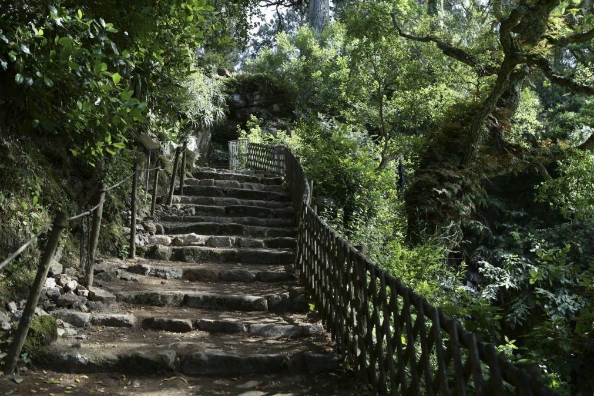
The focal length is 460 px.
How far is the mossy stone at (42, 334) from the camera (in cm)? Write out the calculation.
Opposite edges: (45, 314), (32, 354)
Real size ≈ 33.3 cm
Size in the image = √((45 - 32)² + (354 - 314)²) = 42 px
Depth = focal length × real size / size in the image = 460 × 33.3 / 42 = 364.7 cm
